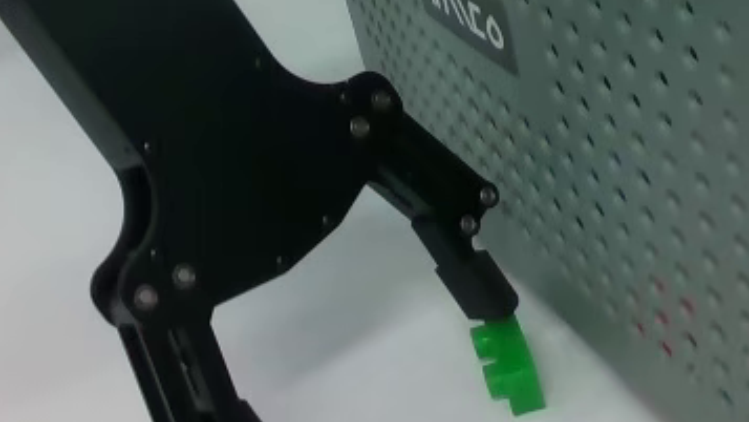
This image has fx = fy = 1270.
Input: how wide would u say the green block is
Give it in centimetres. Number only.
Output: 1.4
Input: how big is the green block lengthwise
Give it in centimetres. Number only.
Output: 2.5
